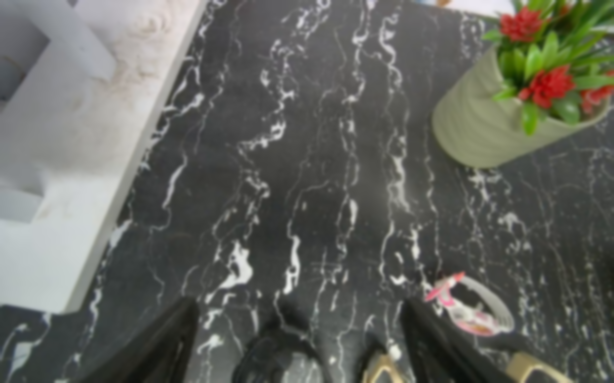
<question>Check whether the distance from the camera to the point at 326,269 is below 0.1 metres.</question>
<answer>nope</answer>
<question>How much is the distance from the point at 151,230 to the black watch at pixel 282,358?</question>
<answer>roughly 0.167 metres</answer>
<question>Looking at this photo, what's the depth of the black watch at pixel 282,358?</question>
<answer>roughly 0.153 metres</answer>
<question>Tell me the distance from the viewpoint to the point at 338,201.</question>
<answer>roughly 0.235 metres</answer>
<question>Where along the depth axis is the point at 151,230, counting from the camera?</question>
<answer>roughly 0.214 metres</answer>
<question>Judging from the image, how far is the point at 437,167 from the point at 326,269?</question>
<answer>roughly 0.175 metres</answer>
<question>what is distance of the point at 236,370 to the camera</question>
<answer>roughly 0.183 metres</answer>
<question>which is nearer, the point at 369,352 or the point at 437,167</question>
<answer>the point at 369,352</answer>
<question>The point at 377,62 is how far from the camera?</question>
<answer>roughly 0.300 metres</answer>
